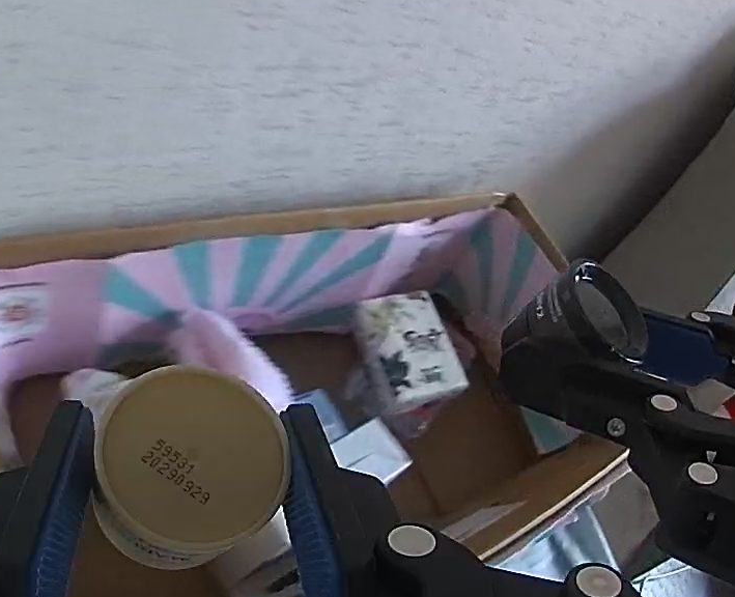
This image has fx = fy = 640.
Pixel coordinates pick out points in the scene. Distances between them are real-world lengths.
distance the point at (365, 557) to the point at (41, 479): 50 millimeters
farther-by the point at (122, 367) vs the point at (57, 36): 117 millimeters
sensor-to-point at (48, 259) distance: 200 millimeters
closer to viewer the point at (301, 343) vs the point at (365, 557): The point at (365, 557)
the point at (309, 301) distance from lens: 317 millimeters
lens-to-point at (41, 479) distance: 85 millimeters
